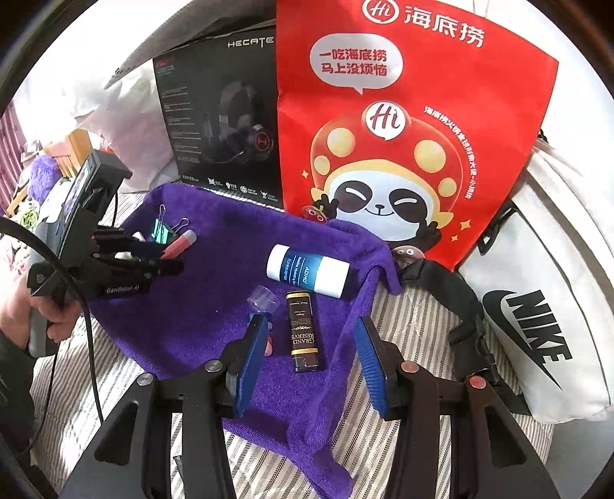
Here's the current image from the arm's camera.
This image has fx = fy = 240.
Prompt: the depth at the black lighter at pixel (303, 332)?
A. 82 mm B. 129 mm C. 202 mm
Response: C

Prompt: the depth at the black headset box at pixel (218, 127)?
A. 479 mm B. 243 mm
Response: B

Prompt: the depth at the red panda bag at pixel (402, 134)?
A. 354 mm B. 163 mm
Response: B

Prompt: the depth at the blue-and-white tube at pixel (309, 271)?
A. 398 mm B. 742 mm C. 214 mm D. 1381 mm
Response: C

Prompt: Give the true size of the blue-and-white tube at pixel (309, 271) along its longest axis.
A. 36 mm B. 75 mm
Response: B

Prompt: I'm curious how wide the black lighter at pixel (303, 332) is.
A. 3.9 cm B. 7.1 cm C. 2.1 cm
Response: C

